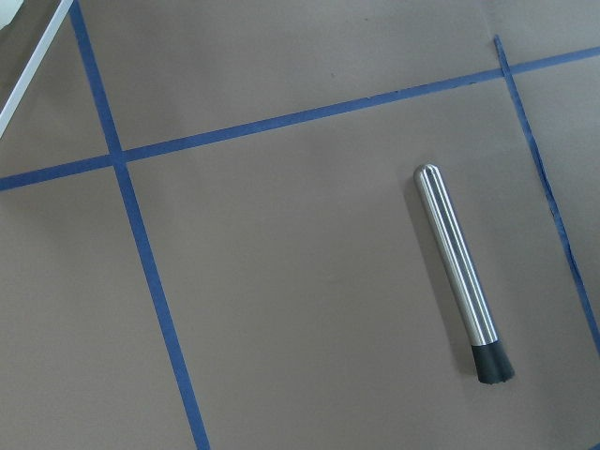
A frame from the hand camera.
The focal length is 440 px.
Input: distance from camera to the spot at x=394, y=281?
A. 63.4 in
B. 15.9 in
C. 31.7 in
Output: B
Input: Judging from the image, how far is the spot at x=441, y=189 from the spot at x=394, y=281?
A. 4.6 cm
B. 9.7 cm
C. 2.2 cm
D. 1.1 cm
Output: B
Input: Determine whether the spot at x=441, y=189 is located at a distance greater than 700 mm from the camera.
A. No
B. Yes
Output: A
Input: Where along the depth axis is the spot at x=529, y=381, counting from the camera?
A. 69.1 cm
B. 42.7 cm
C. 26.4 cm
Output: B
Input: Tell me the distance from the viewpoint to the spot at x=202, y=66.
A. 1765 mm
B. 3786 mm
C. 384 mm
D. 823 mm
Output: C
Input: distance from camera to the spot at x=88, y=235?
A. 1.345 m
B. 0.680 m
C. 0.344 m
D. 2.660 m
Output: C
